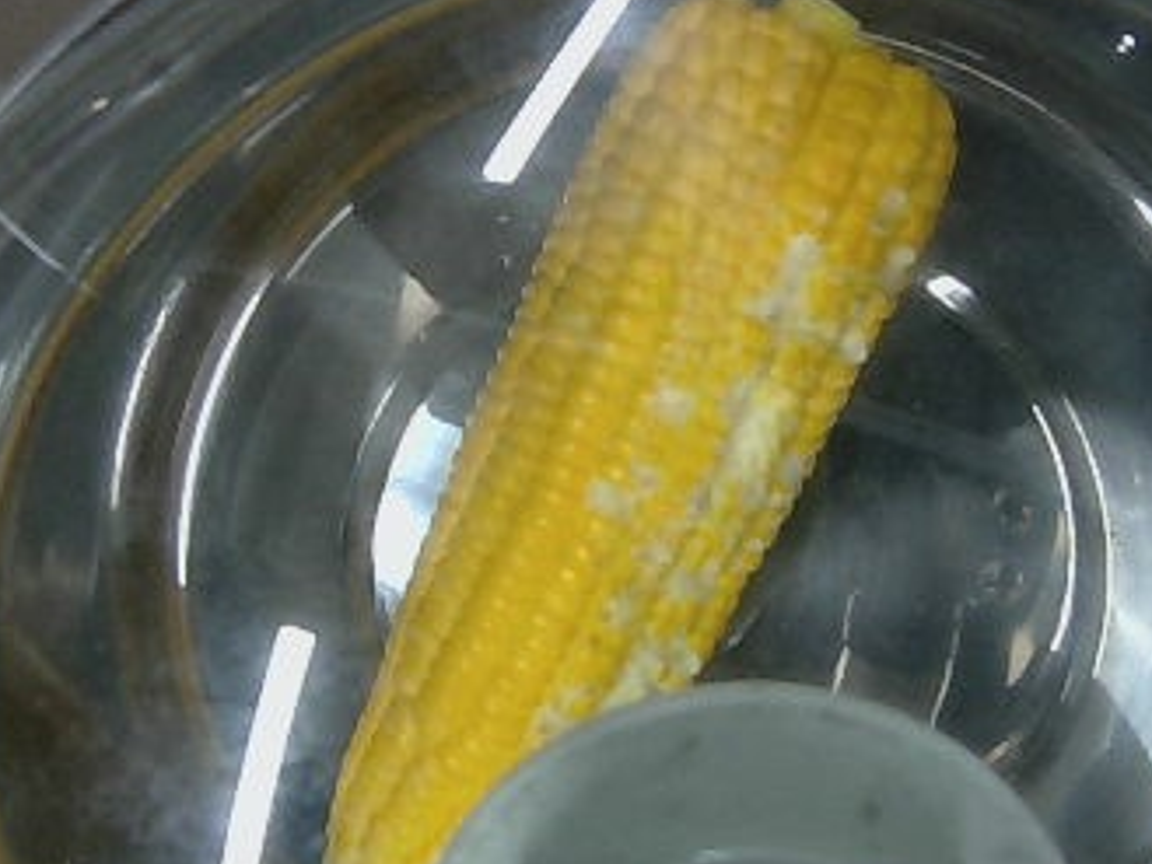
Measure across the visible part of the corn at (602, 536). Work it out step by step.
Real size ≈ 4.7 cm
Endpoints: (456, 463), (734, 603)
Apparent size = sqrt((734 - 456)^2 + (603 - 463)^2) = 311 px
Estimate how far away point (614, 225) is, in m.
0.227
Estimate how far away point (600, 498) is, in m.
0.231
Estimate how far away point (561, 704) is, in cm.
23.9
